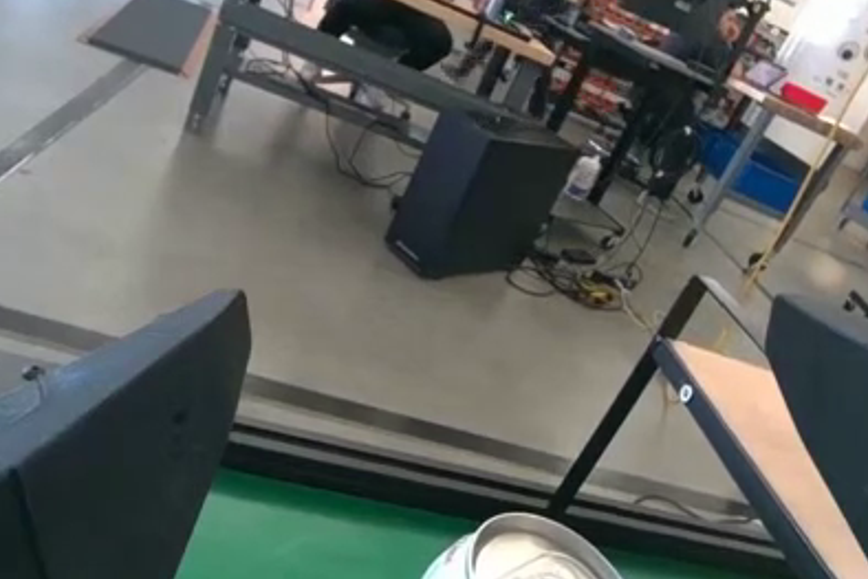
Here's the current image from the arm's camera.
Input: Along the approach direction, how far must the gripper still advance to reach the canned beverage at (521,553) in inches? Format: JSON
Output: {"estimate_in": 7.1}
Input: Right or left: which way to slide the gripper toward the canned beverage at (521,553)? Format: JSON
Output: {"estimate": "right"}
